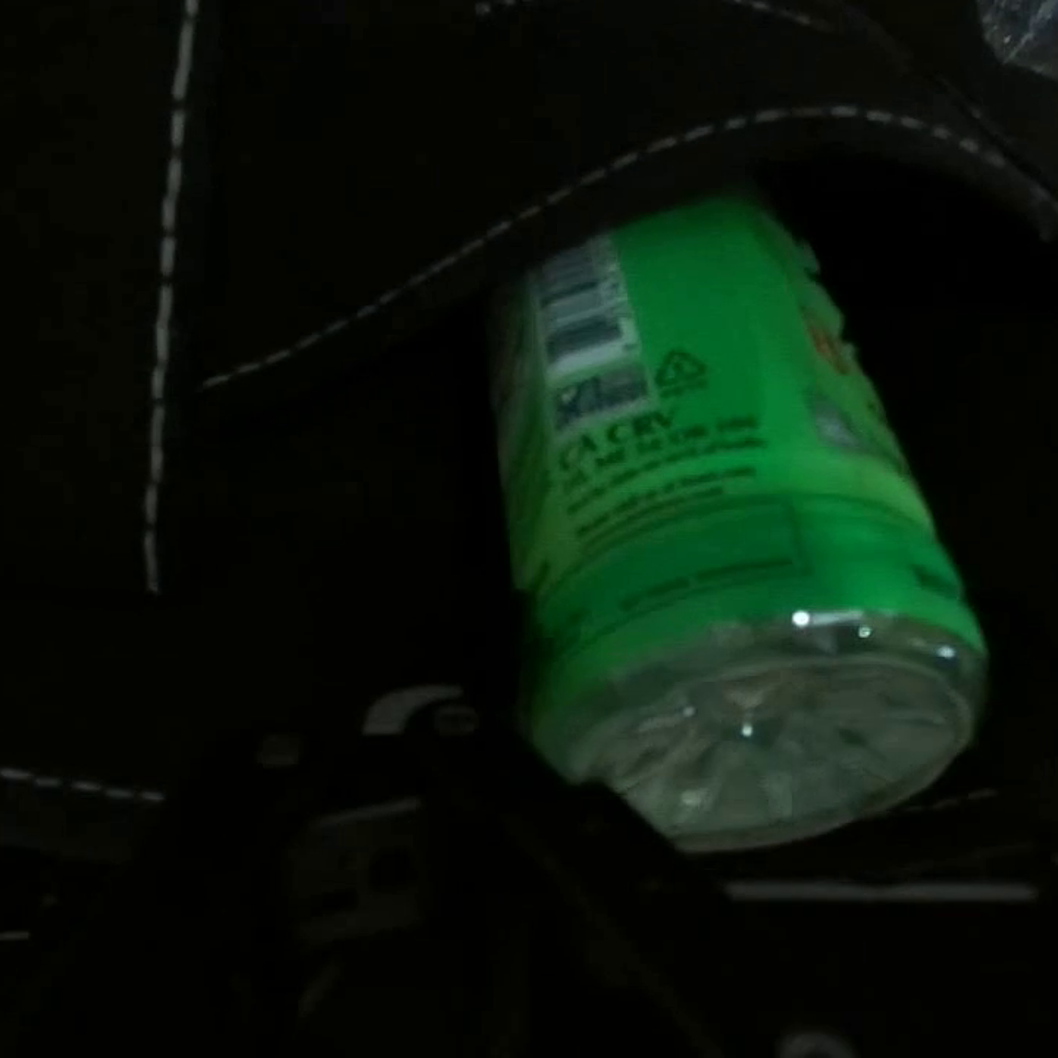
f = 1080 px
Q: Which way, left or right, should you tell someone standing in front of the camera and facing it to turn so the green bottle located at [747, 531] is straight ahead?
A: Left
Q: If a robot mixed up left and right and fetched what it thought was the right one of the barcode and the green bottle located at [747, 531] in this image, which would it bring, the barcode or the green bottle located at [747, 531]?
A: The barcode
